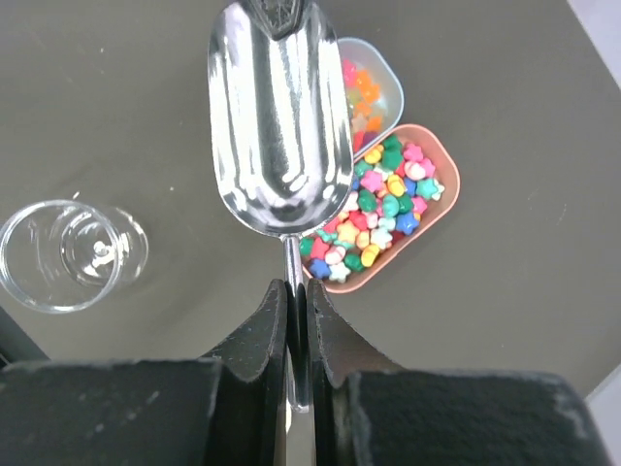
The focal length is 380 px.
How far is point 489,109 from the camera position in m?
0.441

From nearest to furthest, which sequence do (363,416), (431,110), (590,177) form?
(363,416), (431,110), (590,177)

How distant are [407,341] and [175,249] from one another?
271mm

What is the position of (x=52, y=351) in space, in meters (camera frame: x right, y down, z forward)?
(-0.250, 0.112, 0.365)

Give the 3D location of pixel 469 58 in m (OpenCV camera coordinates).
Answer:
(0.183, -0.205, 0.435)

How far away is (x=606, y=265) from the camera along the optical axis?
1.562 ft

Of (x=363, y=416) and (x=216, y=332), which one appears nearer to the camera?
(x=363, y=416)

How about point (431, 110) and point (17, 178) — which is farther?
point (431, 110)

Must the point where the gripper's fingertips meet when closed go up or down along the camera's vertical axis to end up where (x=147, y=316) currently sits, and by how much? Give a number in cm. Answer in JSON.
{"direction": "down", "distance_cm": 6.1}

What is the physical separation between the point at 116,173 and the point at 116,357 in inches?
7.21

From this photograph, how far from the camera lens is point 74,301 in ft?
1.205

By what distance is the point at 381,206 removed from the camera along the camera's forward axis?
39.2 cm

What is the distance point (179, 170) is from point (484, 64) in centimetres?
36.5

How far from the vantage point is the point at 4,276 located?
0.313 meters

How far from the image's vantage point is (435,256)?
0.433 meters

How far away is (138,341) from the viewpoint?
379 mm

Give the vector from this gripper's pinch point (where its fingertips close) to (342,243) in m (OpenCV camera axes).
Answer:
(0.036, -0.013, 0.243)

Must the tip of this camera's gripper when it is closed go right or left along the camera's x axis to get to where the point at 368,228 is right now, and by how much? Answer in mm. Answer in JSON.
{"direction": "right", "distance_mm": 64}

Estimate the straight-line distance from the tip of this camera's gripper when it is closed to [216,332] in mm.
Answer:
272

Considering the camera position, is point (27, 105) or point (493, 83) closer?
point (27, 105)

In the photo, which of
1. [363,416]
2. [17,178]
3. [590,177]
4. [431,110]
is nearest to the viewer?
[363,416]

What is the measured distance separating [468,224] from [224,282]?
0.925 feet

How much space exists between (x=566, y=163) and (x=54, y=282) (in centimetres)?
58.6

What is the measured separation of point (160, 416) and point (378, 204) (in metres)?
0.376

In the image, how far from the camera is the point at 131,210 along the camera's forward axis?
0.375 metres

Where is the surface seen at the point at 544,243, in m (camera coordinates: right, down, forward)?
(0.285, 0.008, 0.458)

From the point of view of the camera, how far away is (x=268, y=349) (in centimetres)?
8.2
